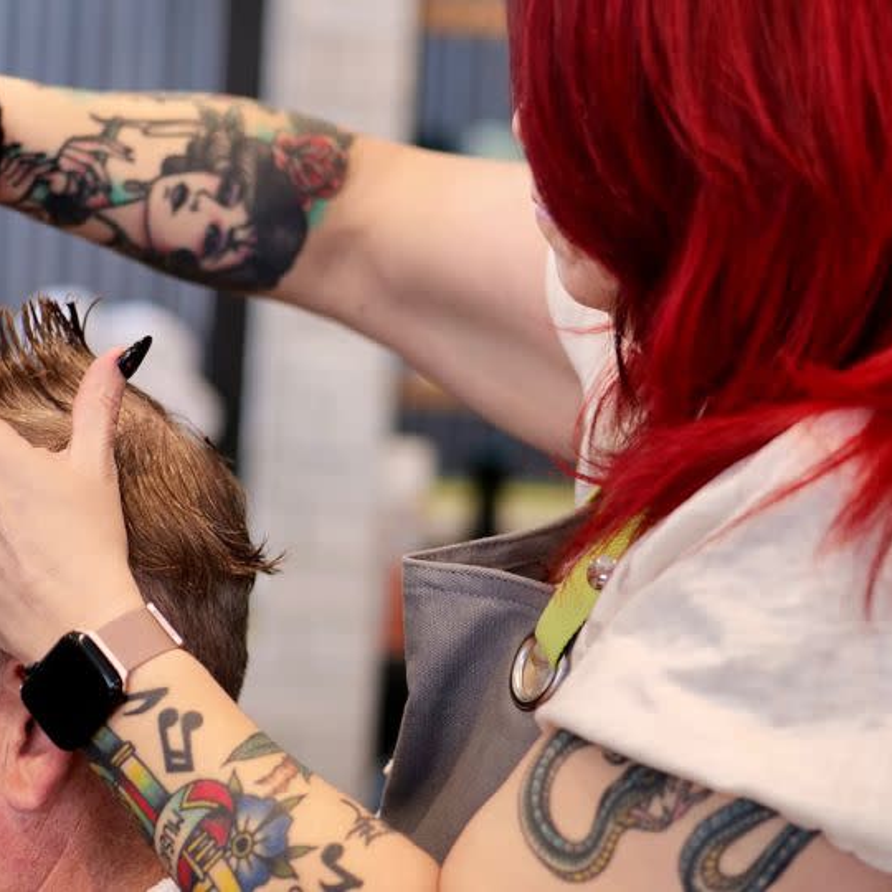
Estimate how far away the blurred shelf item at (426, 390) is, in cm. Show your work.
Endpoints: (401, 371), (464, 409)
Actual size ≈ 14.7 cm
Size in the image = √((464 - 401)² + (409 - 371)²) = 74 px
Focal length ≈ 1870 px
Depth = focal length × actual size / size in the image = 1870 × 14.7 / 74 = 371.5 cm
